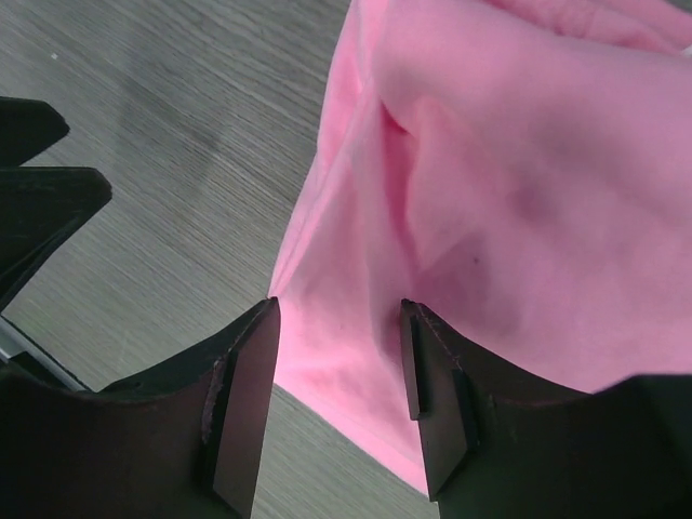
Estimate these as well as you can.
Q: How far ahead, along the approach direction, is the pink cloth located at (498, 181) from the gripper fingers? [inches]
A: 0.9 inches
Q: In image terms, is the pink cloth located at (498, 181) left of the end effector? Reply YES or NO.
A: NO
